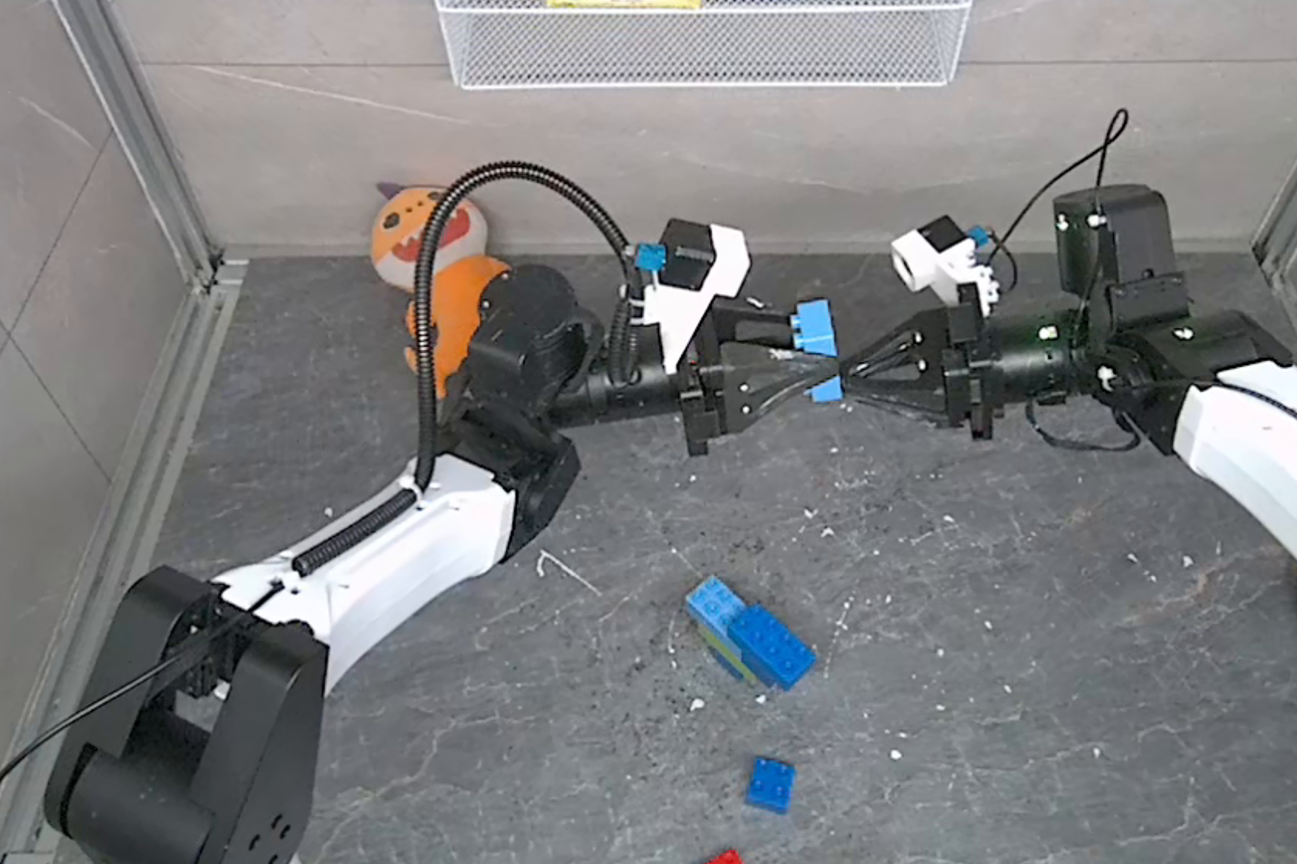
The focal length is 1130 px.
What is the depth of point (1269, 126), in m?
1.15
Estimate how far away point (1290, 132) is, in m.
1.15
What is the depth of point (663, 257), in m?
0.64
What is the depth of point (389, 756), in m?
0.89
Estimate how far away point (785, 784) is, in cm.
86.0
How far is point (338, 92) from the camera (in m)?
1.11
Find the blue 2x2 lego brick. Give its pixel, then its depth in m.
(771, 785), 0.852 m
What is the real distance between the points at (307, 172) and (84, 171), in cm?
20.9
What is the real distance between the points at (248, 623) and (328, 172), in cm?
77.6
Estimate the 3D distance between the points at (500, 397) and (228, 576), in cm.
19.5
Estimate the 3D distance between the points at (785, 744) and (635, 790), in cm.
12.3
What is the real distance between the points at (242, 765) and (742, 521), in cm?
60.8
